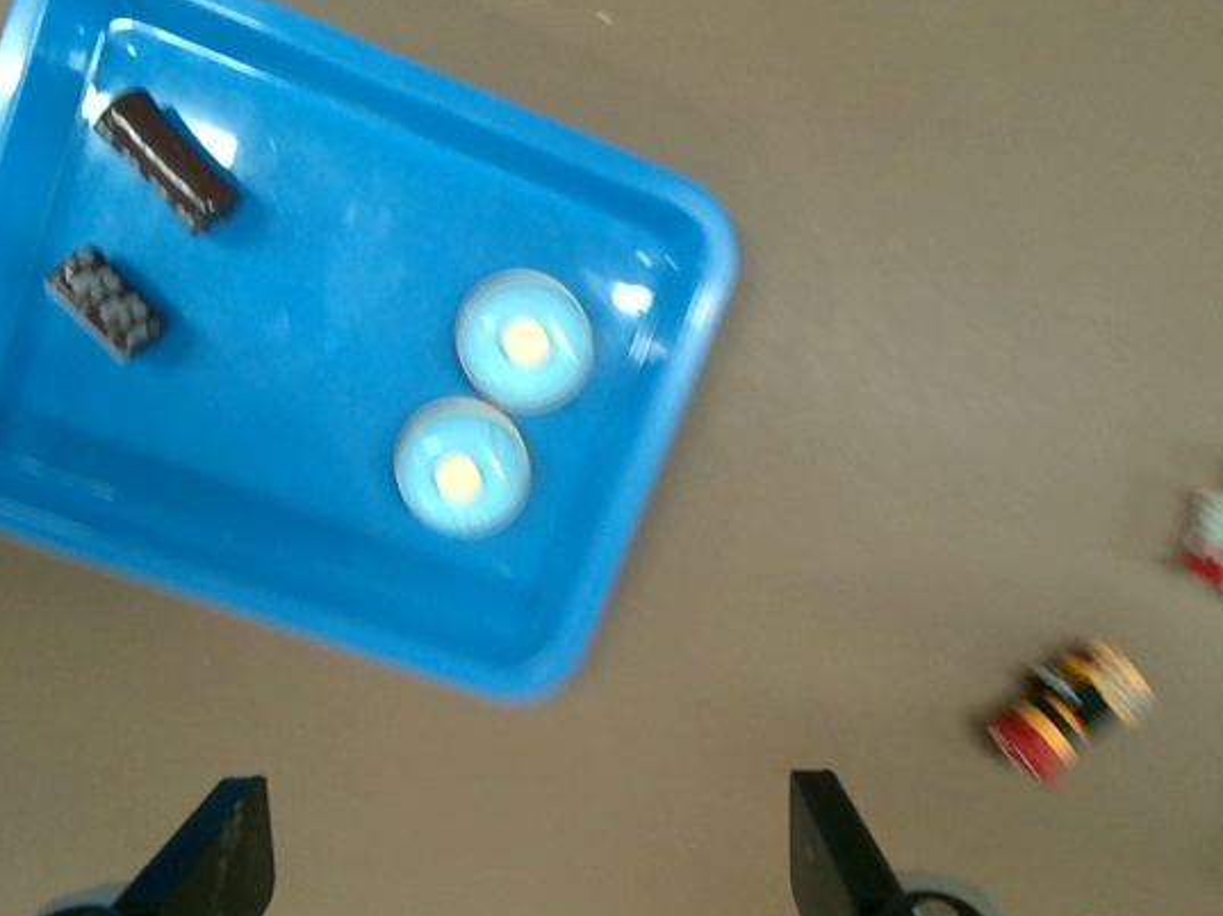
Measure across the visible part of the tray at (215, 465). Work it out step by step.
Real size ≈ 26.5 cm
Edges: (190, 594), (406, 59)
Apparent size = √((406 - 190)² + (594 - 59)²) = 577 px
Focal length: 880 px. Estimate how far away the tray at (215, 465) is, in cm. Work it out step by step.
Depth = focal length × real size / apparent size = 880 × 26.5 / 577 = 40.4 cm
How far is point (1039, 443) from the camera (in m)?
0.468
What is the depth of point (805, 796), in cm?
13.9
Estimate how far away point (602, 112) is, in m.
0.424
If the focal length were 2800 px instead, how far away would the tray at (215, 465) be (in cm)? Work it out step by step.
Depth = focal length × real size / apparent size = 2800 × 26.5 / 577 = 128.6 cm
